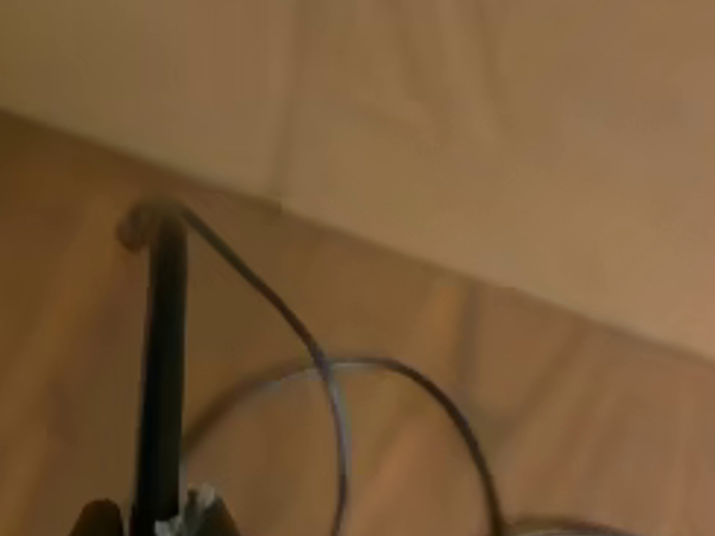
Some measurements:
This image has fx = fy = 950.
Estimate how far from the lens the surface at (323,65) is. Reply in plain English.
The surface at (323,65) sits about 435 mm away.
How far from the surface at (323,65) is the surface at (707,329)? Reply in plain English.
About 250 mm.
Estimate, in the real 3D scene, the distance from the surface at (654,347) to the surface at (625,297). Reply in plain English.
Estimated: 50 mm.
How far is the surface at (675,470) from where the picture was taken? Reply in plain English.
The camera is 548 mm from the surface at (675,470).
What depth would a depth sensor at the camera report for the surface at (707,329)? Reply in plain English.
I'd say 543 mm.
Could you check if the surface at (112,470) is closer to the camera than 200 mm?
No.
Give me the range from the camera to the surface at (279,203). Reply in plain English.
It's about 574 mm away.
